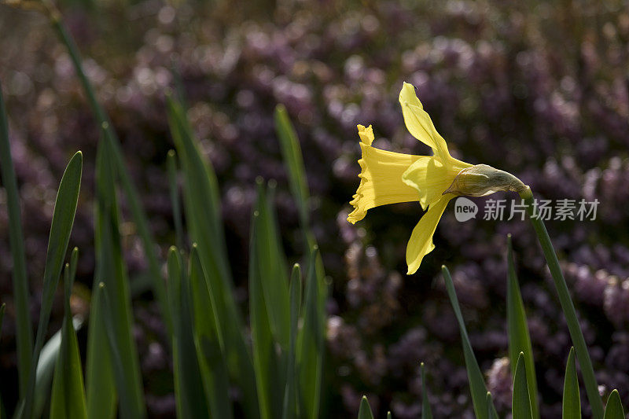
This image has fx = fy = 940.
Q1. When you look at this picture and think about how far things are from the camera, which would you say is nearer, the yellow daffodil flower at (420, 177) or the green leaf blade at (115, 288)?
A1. yellow daffodil flower

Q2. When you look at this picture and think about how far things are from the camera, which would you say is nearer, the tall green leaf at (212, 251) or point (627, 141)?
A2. tall green leaf at (212, 251)

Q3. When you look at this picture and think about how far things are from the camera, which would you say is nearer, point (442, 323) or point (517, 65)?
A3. point (442, 323)

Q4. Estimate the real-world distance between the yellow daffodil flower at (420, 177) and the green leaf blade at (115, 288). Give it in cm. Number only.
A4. 20.6

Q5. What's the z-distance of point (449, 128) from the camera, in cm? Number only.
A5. 72.0

